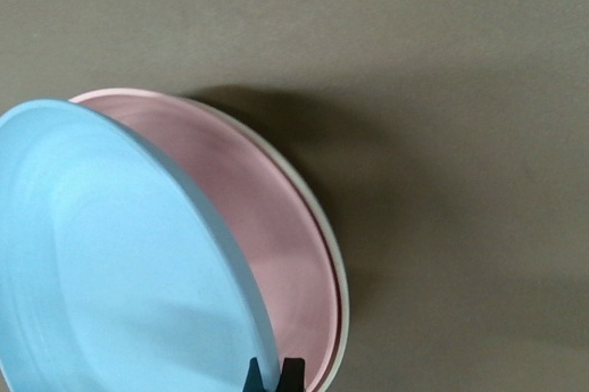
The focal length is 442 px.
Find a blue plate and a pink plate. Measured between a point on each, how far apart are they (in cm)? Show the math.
Blue plate: at (109, 290), depth ≈ 19.6 cm
Pink plate: at (271, 253), depth ≈ 20.3 cm
Offset in the image plane ≈ 7.3 cm
Depth offset = 20.3 - 19.6 = 0.7 cm
Total distance = sqrt(offset in the image plane^2 + depth offset^2) = sqrt(7.3^2 + 0.7^2) = 7.3 cm
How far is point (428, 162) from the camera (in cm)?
19.1
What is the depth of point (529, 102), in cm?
16.8
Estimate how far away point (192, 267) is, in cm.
17.0
